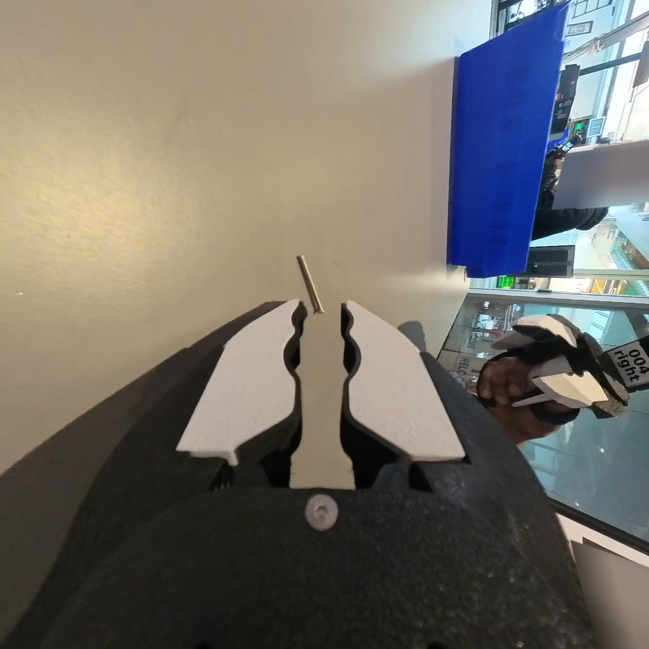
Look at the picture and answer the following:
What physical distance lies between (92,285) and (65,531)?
2.78 inches

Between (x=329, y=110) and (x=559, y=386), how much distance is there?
0.838ft

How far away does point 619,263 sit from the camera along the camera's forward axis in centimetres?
422.2

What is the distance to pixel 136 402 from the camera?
0.290ft

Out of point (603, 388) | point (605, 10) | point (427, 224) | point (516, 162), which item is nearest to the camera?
point (603, 388)

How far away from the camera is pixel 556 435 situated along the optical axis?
8.185 feet

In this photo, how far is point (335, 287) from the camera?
0.579ft

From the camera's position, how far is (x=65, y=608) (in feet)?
0.13

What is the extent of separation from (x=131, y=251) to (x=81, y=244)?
11 millimetres

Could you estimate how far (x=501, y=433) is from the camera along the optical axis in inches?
2.69

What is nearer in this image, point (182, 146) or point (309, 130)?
point (182, 146)

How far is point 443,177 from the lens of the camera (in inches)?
13.78

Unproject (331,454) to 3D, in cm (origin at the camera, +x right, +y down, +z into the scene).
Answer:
(0.5, 9.7, 20.2)

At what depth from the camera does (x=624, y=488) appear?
2.05 m

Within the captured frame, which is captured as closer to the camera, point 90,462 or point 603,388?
point 90,462

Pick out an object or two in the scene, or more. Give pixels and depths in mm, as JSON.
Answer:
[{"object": "tabletop", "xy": [175, 140], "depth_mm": 88}, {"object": "glossy blue bin", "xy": [502, 151], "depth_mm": 347}]

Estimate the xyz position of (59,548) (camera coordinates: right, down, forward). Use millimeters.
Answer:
(-75, 63, 77)

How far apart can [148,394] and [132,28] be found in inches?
4.18
